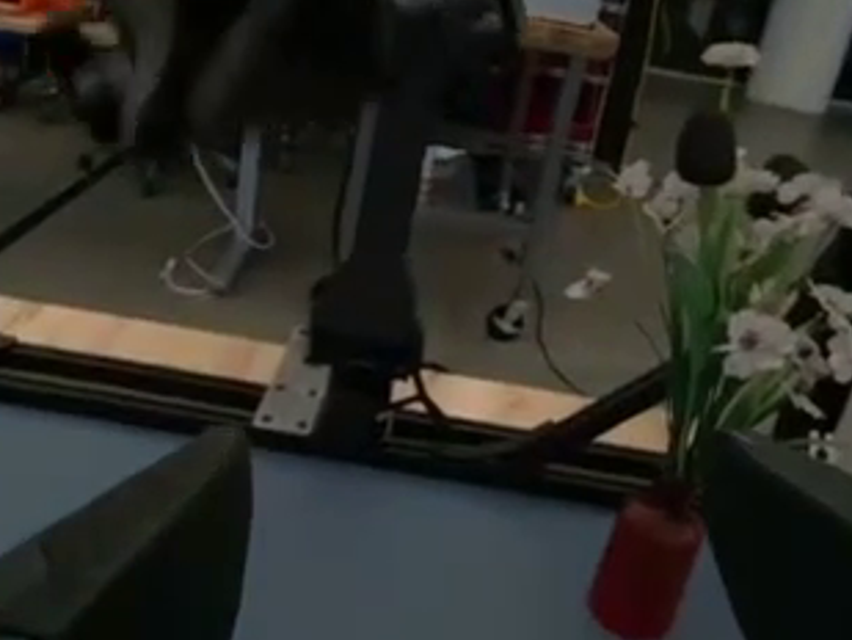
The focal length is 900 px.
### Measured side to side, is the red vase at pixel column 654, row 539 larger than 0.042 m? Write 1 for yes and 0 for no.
1

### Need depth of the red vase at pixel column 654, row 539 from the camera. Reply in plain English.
Somewhere near 0.594 m.

